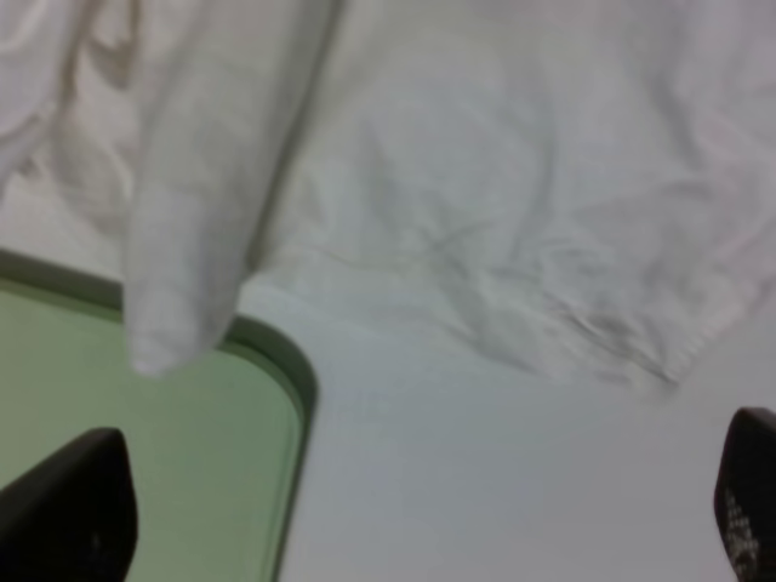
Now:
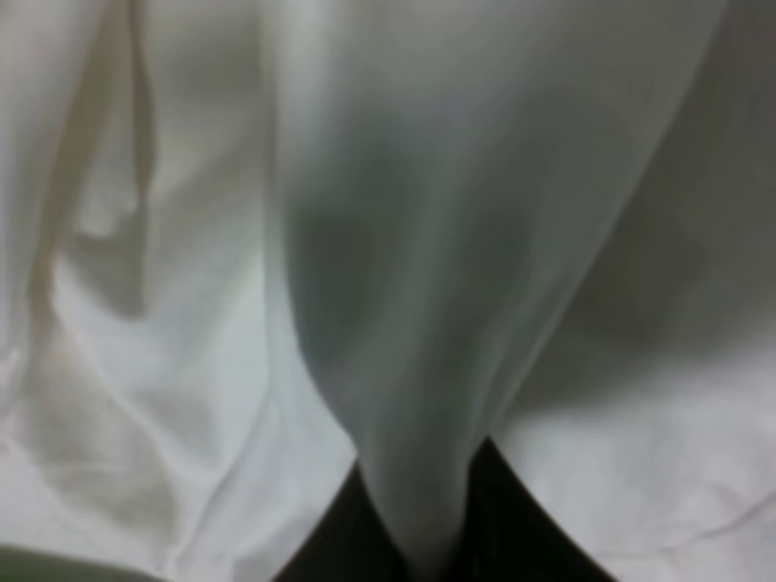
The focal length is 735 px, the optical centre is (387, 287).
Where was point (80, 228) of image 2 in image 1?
[90, 38]
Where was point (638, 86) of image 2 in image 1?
out of view
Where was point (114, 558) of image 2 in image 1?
[87, 265]
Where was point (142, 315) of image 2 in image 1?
[120, 97]
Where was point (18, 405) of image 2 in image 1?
[39, 149]
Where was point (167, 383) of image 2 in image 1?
[132, 144]
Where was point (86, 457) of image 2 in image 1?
[77, 191]
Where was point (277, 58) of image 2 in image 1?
out of view
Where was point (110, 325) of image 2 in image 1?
[101, 101]
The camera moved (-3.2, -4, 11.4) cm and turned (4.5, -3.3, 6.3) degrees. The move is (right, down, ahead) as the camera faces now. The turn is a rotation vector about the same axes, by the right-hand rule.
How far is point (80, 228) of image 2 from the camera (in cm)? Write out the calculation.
Match in image 1: (90, 38)
Lens distortion: small
With the camera's turn undone = (90, 38) rotated by (-4.5, 3.3, -6.3) degrees = (123, 135)
Parallax in y = 135 − 228 = -93 px
Pixels from centre = 135 − 287 = -152 px
Depth = (focal length × move down − pixels from centre × move ahead) ÷ parallax = (735 × (-4) − (-152) × 11.4) ÷ (-93) = (-2940 − (-1732.8)) ÷ (-93) = -1207.2 ÷ (-93) = 13.0 cm
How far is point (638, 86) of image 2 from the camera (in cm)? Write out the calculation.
Match in image 1: out of view, so can't triangulate
Depth ≈ 10.9 cm
